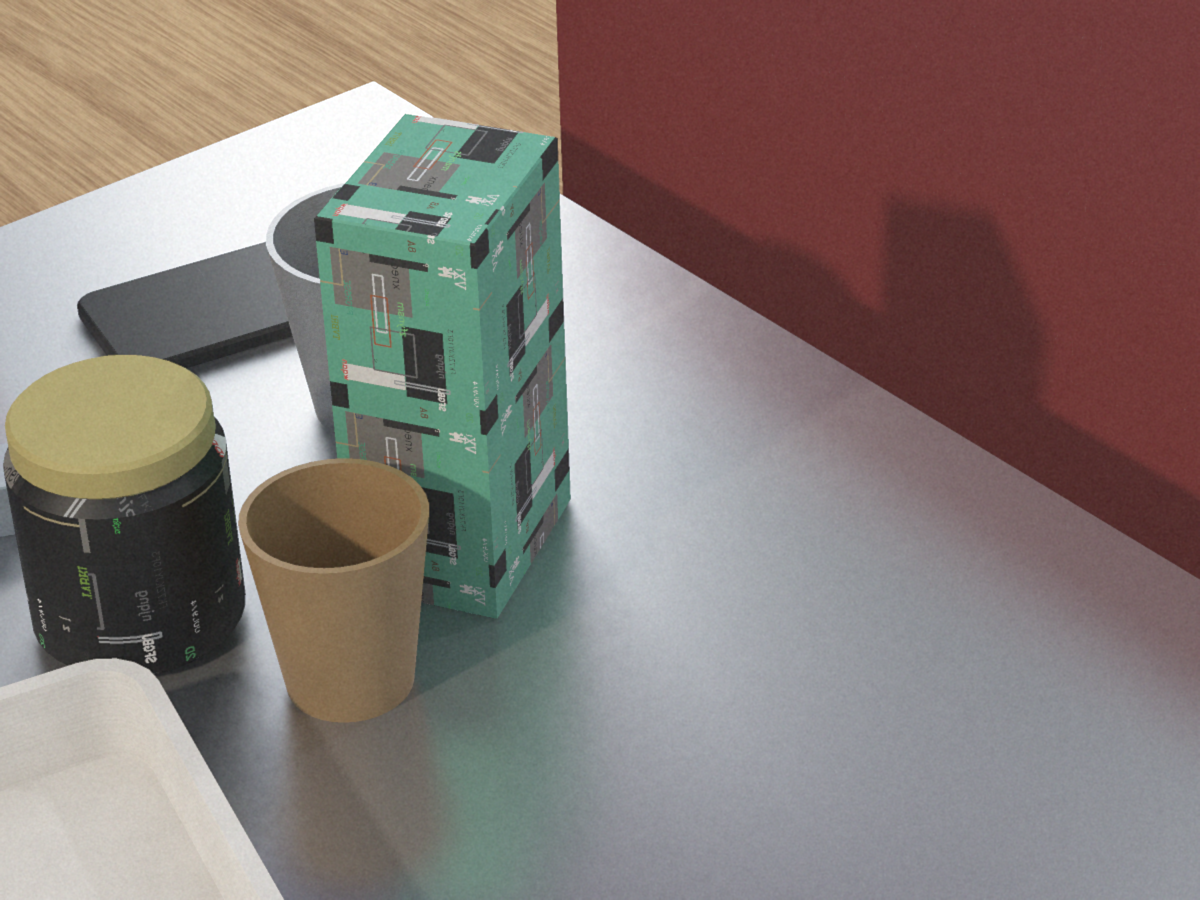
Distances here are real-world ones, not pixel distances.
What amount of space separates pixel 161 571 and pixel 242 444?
0.537 ft

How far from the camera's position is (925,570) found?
108.8cm

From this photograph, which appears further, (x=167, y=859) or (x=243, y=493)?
(x=243, y=493)

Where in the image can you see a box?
(454,342)

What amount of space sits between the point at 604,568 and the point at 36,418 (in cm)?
23.5

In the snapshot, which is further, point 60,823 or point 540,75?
point 540,75

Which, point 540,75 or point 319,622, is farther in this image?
point 540,75

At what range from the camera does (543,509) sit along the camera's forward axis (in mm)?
1098

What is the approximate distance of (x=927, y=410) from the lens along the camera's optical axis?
139.4cm

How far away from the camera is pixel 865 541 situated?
1104 millimetres

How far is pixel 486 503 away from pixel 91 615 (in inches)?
6.08

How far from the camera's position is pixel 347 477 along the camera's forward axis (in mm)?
1023

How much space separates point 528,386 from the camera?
1052 millimetres

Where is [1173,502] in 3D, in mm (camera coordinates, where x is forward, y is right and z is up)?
(1274, 269, -25)

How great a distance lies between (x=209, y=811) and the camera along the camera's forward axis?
92.1cm

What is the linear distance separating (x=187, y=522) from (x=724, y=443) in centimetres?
25.8

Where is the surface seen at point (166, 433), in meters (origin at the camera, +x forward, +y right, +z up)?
(1.002, -0.160, 0.006)

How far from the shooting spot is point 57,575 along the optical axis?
101.5 centimetres
